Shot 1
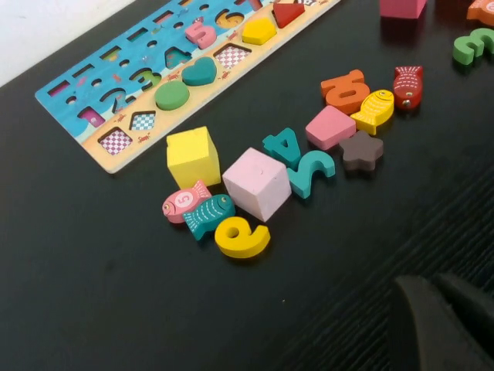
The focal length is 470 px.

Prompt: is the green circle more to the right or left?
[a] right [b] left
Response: [b]

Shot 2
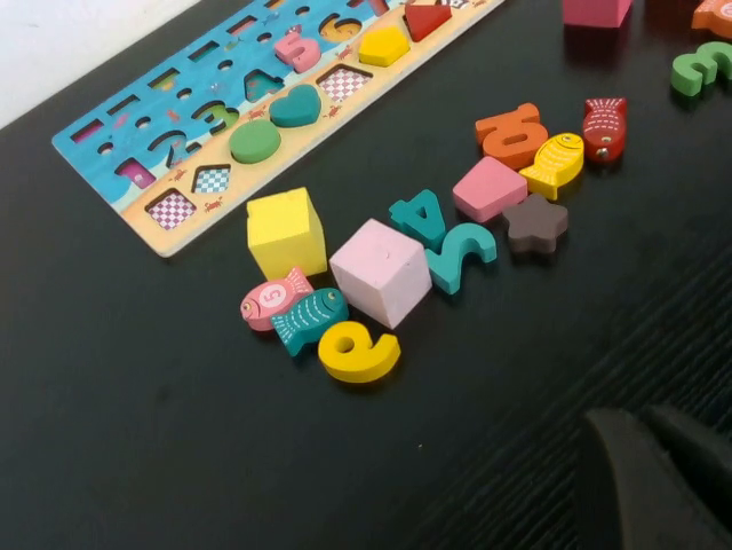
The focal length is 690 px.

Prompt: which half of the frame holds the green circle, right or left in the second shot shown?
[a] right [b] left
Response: [b]

